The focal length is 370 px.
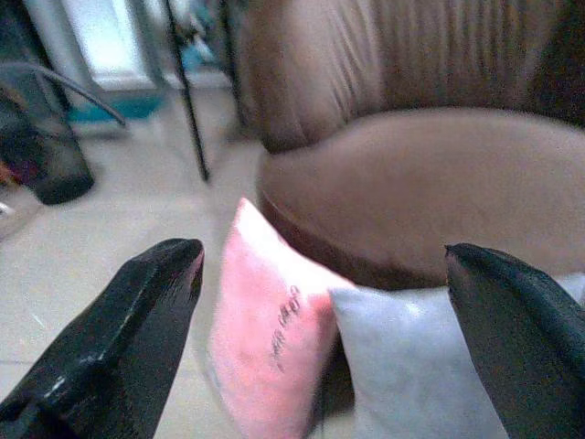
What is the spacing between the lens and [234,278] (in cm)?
57.3

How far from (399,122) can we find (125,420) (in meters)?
0.788

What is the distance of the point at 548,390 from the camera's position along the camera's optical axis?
0.207ft

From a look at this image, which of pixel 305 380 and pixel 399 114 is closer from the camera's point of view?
pixel 305 380

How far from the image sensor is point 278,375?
1.755 feet

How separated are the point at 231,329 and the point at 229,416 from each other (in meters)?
0.217

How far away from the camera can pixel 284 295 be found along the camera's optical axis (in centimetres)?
50.4

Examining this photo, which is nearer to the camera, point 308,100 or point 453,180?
point 453,180

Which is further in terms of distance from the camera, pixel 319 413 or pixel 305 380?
pixel 319 413

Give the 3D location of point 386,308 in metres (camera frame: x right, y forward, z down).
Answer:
(0.098, 0.411, 0.097)

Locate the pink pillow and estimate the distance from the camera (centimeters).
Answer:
(270,338), 52.0 centimeters

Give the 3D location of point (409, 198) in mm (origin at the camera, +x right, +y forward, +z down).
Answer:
(163, 537, -32)

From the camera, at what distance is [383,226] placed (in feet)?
1.705

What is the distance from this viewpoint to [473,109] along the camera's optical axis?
2.718 ft

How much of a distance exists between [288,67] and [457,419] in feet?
1.862

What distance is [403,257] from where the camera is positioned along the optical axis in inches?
19.55

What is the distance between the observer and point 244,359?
56.0cm

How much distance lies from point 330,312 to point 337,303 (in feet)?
0.165
